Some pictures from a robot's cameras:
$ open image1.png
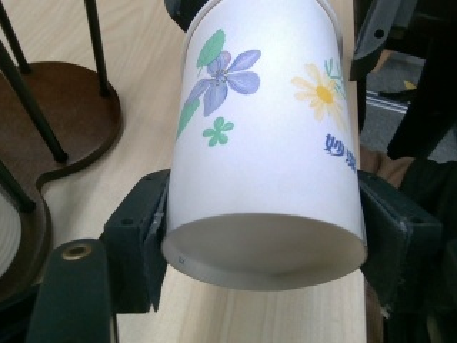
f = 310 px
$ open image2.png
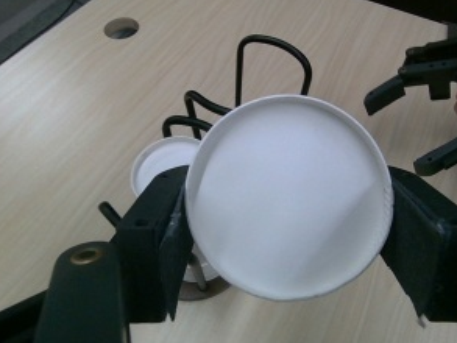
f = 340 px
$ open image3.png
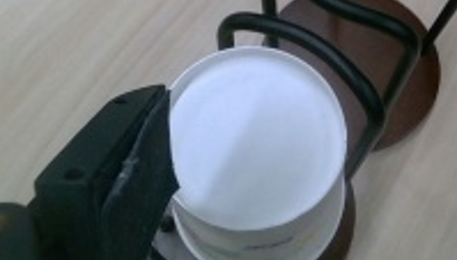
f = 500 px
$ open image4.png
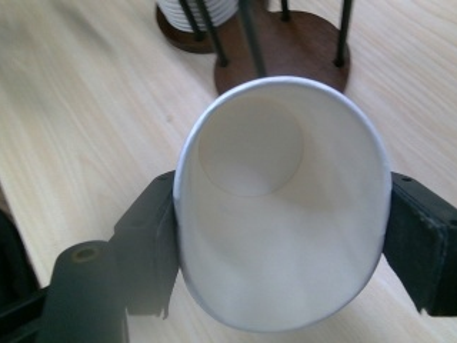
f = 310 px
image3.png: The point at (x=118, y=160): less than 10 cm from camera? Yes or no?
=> yes
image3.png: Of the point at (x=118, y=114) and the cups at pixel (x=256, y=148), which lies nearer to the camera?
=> the point at (x=118, y=114)
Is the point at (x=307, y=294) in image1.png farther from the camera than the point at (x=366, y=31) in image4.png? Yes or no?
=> no
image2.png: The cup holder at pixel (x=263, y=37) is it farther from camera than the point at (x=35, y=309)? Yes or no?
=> yes
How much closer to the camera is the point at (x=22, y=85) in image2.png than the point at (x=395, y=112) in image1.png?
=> 84.5 cm
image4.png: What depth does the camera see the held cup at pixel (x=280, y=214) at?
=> about 14.4 cm
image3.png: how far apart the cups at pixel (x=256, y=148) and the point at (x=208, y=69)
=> about 3.0 cm
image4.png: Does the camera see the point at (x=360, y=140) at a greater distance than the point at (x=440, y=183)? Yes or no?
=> no
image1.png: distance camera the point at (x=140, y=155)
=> about 22.7 cm
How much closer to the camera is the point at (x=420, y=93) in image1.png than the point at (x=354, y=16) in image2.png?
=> 9.1 cm
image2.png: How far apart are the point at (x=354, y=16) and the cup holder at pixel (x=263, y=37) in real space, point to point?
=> about 29.7 cm
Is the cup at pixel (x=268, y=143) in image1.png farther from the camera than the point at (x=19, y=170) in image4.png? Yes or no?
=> no
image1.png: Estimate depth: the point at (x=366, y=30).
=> about 10.7 cm
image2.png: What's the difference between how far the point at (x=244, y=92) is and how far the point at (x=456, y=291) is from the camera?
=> about 35.1 cm
